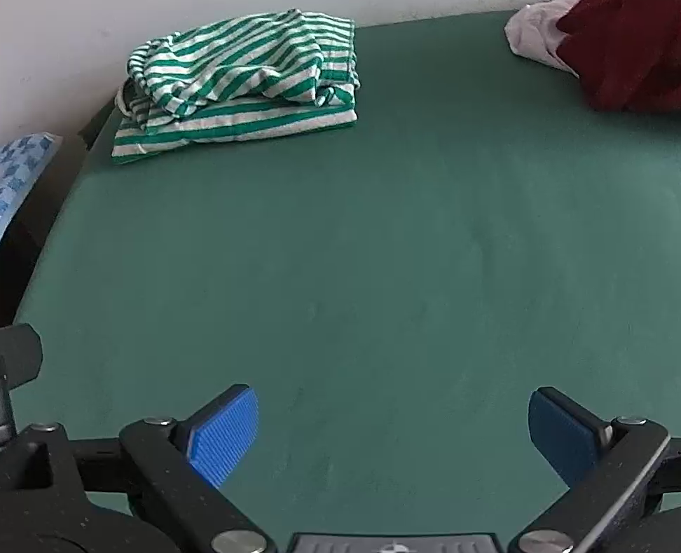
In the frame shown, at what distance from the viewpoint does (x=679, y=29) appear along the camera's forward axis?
0.311 meters

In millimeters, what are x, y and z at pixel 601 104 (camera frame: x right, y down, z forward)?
(208, -142, 369)

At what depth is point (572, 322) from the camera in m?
0.257

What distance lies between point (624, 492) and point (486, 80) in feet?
1.410

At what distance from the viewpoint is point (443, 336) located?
26.9 centimetres

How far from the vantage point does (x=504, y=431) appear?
22.6 centimetres

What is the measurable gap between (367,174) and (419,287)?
11.0 cm

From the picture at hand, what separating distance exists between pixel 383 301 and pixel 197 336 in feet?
0.366

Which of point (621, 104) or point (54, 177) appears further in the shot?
point (54, 177)

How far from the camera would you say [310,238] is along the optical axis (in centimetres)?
33.7

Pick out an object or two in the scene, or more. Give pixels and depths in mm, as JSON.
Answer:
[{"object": "green-covered table", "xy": [464, 243], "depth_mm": 309}, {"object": "crumpled dark red garment", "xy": [678, 29], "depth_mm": 311}, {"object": "white cloth", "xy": [534, 33], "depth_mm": 451}, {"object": "folded green-and-white striped garment", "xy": [243, 78], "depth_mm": 412}]

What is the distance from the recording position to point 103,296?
33.8 centimetres

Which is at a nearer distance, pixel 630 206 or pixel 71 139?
pixel 630 206

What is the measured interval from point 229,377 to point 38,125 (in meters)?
0.589

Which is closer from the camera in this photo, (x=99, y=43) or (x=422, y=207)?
(x=422, y=207)

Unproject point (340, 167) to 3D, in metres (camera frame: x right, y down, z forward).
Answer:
(-0.001, -0.080, 0.380)

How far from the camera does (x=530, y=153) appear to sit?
1.159 ft

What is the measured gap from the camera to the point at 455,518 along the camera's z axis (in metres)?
0.203
